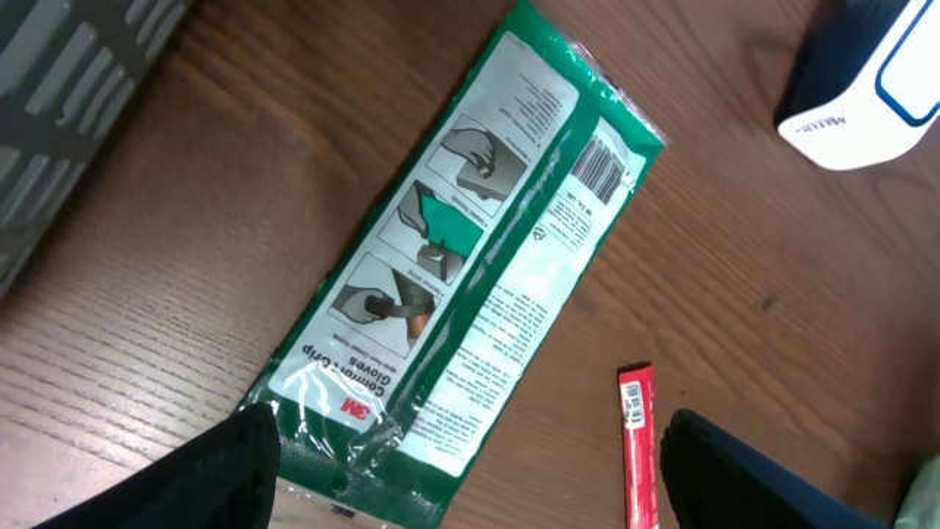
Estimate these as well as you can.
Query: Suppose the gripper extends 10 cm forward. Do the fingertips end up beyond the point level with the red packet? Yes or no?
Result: no
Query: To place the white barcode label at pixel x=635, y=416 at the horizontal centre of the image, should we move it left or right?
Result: left
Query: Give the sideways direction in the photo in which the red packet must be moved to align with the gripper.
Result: left
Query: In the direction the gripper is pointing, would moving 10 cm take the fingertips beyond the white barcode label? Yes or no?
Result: no
